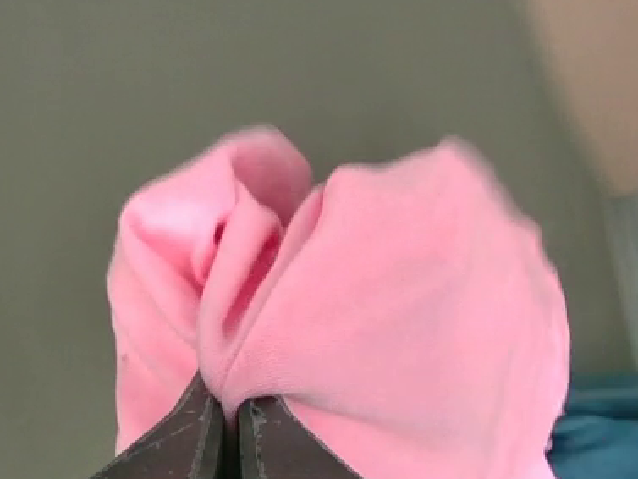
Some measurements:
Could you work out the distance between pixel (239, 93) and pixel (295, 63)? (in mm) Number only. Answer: 53
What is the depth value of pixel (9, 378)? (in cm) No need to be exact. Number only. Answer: 44
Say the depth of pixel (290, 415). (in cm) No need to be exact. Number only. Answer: 10
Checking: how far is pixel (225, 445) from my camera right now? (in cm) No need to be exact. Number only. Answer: 10
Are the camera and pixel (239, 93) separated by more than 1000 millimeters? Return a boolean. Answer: False
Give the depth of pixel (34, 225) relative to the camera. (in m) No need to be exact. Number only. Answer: 0.47
